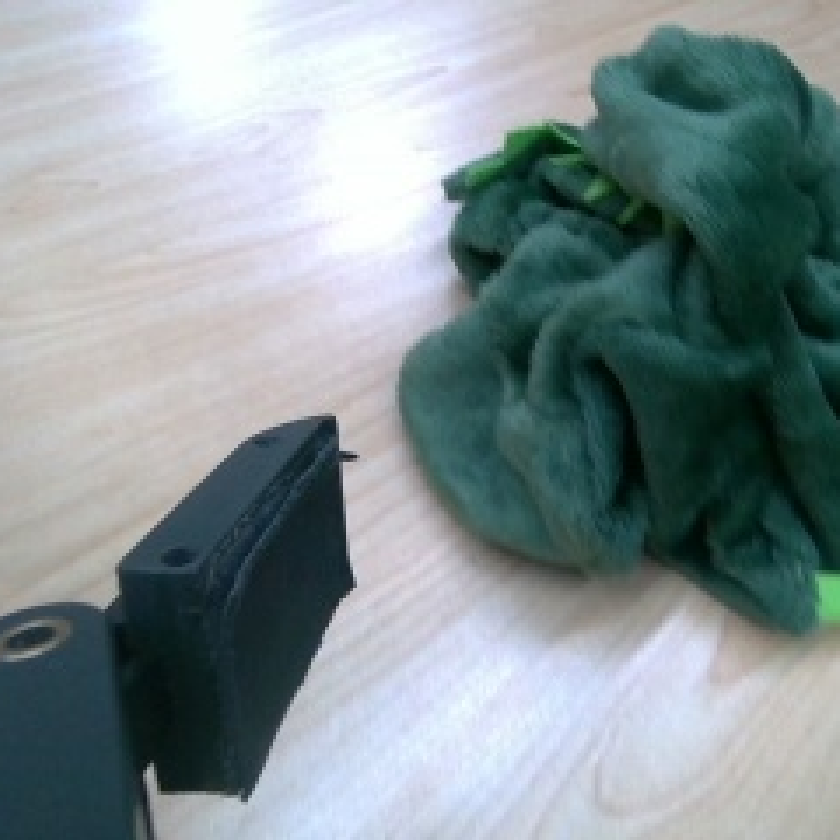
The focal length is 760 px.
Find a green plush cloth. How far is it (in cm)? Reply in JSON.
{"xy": [670, 365], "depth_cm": 15.7}
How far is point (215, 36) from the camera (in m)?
0.364
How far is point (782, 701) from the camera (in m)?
0.185
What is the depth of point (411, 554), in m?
0.201
